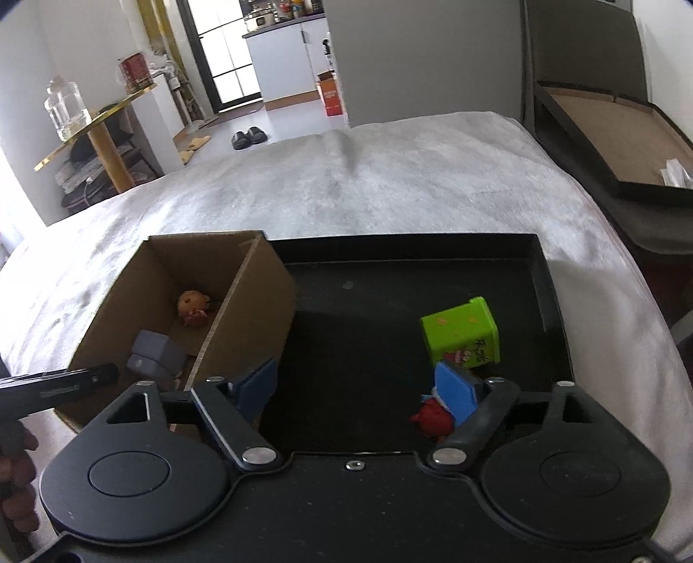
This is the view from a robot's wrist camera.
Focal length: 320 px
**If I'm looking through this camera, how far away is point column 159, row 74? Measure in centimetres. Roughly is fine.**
around 204 centimetres

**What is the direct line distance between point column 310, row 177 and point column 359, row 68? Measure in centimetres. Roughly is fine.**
around 109 centimetres

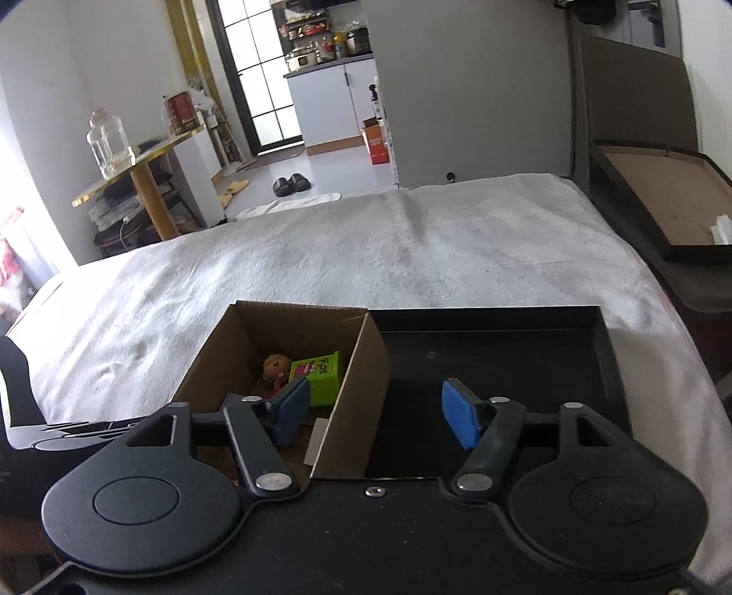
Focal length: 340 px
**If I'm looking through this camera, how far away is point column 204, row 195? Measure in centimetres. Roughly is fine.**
around 173 centimetres

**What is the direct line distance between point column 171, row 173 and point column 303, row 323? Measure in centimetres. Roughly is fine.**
around 162 centimetres

